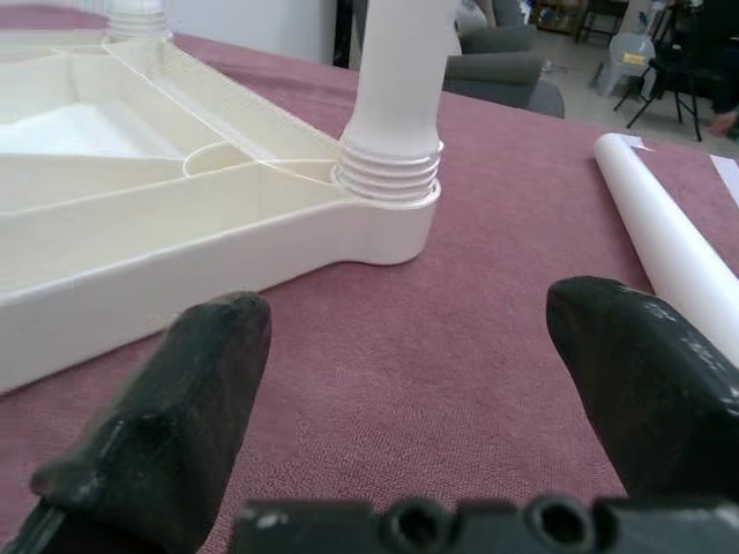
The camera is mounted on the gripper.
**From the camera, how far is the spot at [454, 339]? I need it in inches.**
8.1 inches

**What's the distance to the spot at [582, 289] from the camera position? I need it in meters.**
0.092 meters

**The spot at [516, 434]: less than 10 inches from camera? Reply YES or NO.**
YES

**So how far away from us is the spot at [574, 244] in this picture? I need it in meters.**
0.280 meters

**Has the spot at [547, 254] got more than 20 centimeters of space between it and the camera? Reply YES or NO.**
YES

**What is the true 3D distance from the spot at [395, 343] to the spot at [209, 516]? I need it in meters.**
0.132 meters

